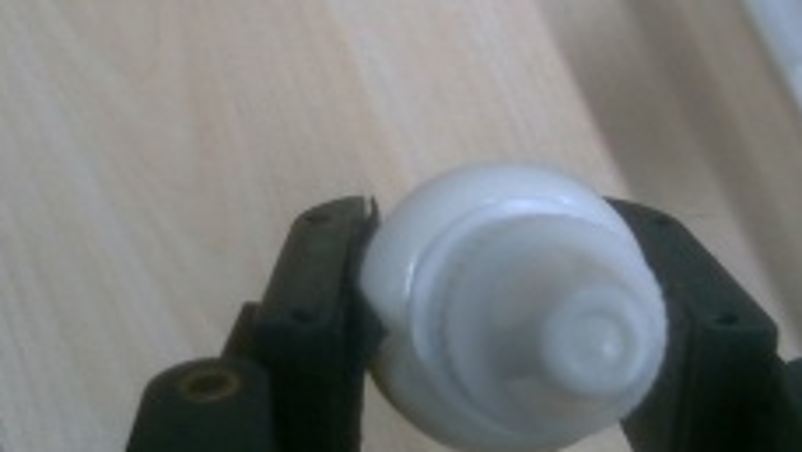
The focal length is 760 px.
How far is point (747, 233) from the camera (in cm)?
18.4
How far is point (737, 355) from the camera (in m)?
0.073
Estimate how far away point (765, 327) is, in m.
0.073
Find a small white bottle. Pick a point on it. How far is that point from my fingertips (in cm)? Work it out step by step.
Where the fingertips would meet: pixel (468, 265), depth ≈ 11.2 cm
Small white bottle: pixel (506, 278), depth ≈ 7.0 cm
Ahead = object depth − fingertip depth = 7.0 − 11.2 = -4.2 cm
Right of the fingertips ≈ 0.0 cm
Down from the fingertips ≈ -0.2 cm
Total distance = √(ahead² + right² + down²) = √((-4.2)² + 0.0² + (-0.2)²) = 4.2 cm
